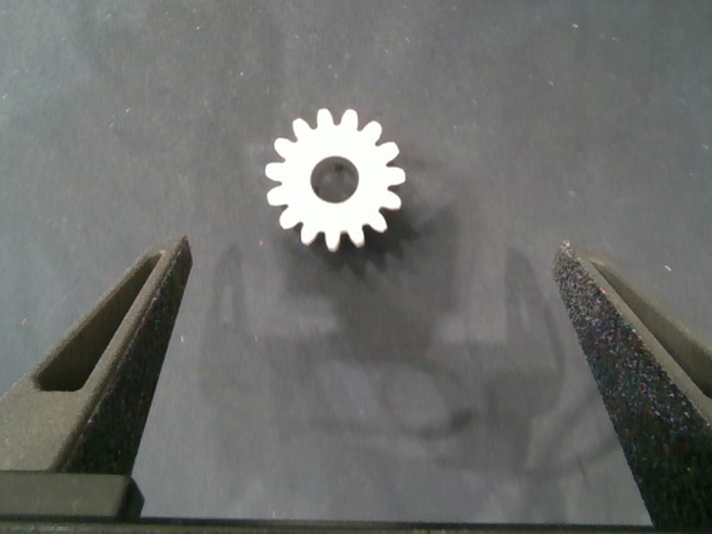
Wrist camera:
I'd like to know which is nearer the camera: the gear at [335, 181] or pixel [51, 499]. Return JSON.

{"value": "pixel [51, 499]"}

how far apart the gear at [335, 181] and pixel [312, 71]
I need it in centimeters. Return JSON.

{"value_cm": 4.3}

Camera distance of pixel [279, 46], in centimeters? Return JSON.

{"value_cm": 16.7}

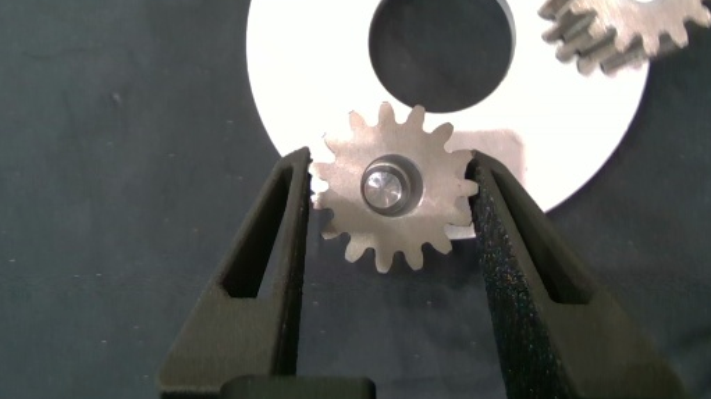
I'd like to know which is nearer the camera: pixel [525, 385] or the gear at [393, 193]. Return JSON.

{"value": "pixel [525, 385]"}

how far apart the gear at [393, 193] and the disc at [323, 68]
I need it in centimeters. Return JSON.

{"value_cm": 6.7}

Camera distance of the disc at [323, 68], in centimeters? Return JSON.

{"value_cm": 15.8}

